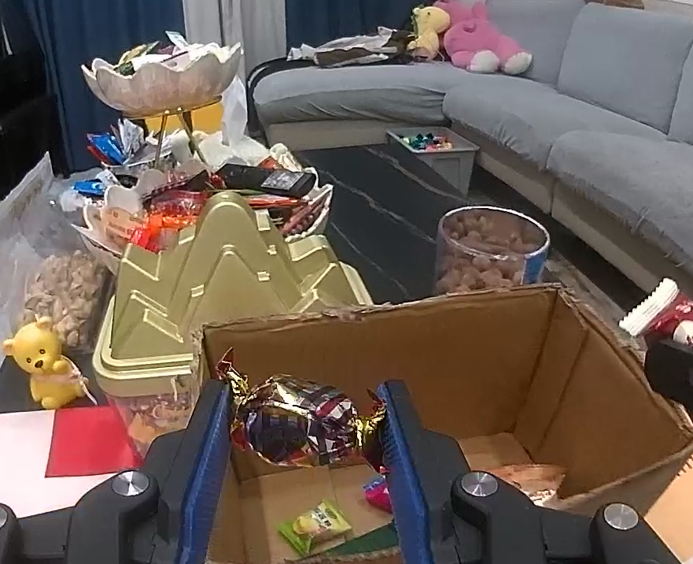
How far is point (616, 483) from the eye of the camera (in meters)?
0.166

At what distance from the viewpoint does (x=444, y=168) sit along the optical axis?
5.590 ft

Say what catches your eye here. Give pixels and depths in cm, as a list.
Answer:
- cardboard box (466, 379): 32.0 cm

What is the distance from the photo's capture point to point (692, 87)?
1246 millimetres

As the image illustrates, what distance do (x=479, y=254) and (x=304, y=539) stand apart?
239 millimetres

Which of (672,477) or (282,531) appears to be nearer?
(672,477)

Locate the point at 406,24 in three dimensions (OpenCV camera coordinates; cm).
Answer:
(36.7, -145.9, 248.0)

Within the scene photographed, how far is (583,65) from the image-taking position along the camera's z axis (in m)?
1.734

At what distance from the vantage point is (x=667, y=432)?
7.98 inches

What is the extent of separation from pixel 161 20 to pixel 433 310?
8.027 ft

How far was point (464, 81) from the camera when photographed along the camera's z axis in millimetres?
1868

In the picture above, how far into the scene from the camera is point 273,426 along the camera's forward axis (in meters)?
0.107

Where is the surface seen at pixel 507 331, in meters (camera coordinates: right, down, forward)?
(0.106, 0.032, 0.304)

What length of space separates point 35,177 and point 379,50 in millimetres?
1873

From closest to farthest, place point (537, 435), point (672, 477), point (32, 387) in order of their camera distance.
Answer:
point (672, 477), point (537, 435), point (32, 387)

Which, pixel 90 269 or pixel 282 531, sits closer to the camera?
pixel 282 531

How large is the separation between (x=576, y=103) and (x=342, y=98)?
922 mm

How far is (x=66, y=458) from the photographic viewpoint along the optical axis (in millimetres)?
343
